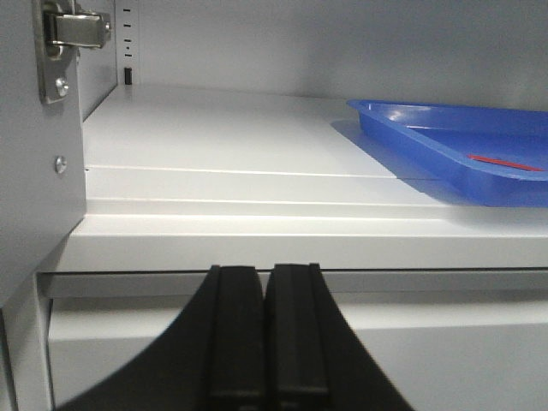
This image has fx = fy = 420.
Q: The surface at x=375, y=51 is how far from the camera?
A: It's 67.2 centimetres away.
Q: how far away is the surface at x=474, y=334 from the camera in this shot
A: Estimated at 29.1 centimetres.
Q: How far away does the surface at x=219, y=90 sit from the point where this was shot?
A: Roughly 65.7 centimetres from the viewpoint.
